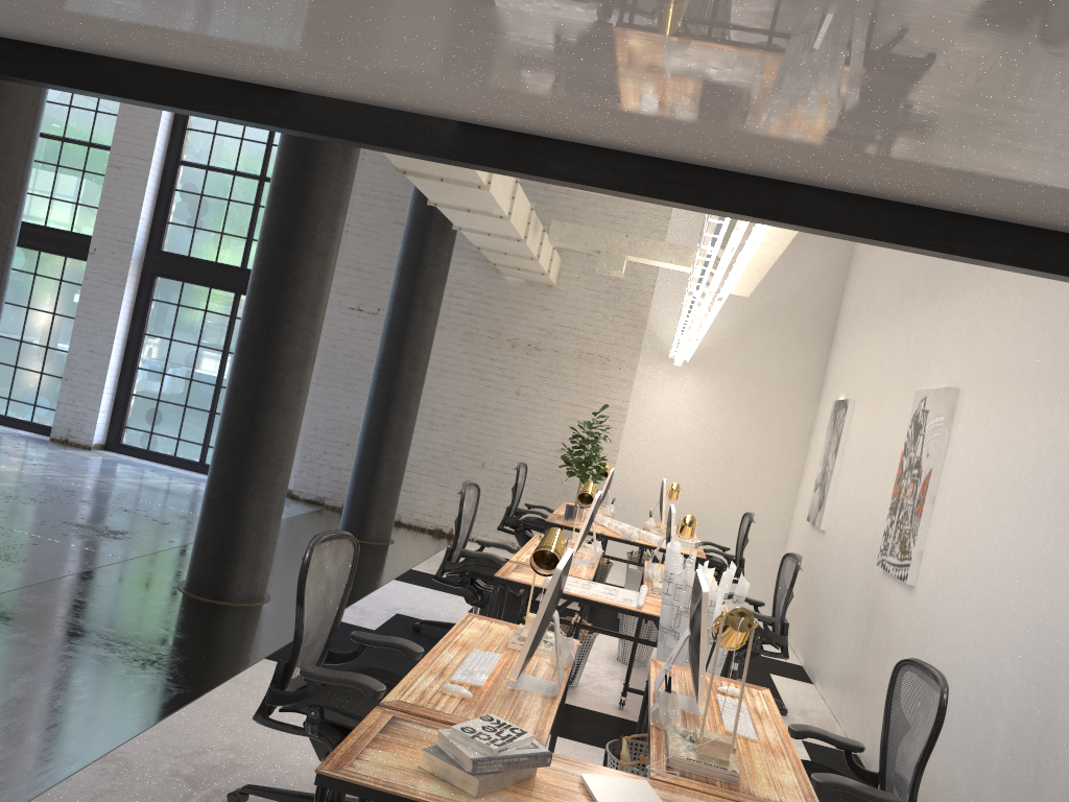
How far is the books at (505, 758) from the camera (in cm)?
250.2
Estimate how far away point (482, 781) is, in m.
2.479
